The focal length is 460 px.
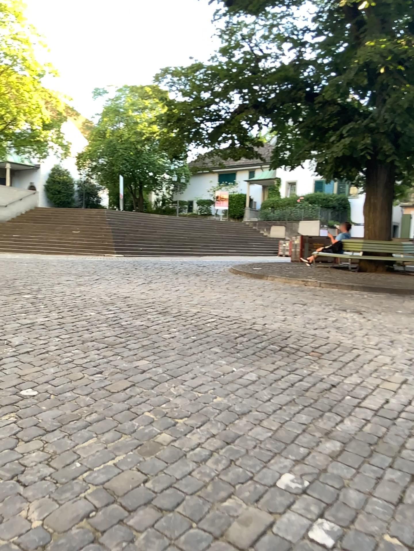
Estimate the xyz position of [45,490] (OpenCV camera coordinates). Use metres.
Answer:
(-0.73, 1.00, 2.06)

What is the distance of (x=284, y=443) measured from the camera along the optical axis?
8.46ft

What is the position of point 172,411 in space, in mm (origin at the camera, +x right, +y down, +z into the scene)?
(-215, 908, 2918)

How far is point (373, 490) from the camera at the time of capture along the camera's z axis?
2.19 meters

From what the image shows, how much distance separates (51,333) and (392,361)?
10.6ft

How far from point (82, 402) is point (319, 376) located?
184 cm

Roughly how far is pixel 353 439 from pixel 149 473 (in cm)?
122

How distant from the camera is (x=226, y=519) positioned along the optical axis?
1940mm

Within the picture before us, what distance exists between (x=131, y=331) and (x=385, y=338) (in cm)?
269

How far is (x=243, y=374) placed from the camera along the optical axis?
3621 millimetres

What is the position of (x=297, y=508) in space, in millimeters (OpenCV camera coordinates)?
(409, 1068, 2039)

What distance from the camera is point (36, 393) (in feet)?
10.1

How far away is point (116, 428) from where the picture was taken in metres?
2.66

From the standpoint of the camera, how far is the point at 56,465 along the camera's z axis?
226 cm

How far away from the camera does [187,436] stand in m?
2.60

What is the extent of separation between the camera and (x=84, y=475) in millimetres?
2184

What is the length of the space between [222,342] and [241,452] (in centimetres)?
203
